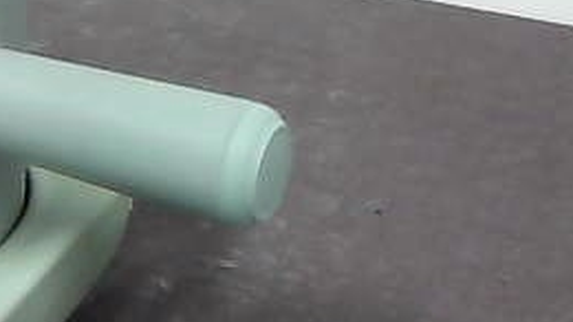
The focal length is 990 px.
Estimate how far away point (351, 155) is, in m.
0.494
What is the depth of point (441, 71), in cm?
61.1
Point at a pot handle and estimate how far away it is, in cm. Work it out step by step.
Location: (210, 153)
Opposite edges: (103, 183), (130, 76)
Size in the image = sqrt((130 - 103)**2 + (183 - 76)**2) = 110 px
Physical size ~ 2.7 cm
Distance from the camera = focal length * physical size / size in the image = 990 * 2.7 / 110 = 24.3 cm
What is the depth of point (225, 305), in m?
0.372
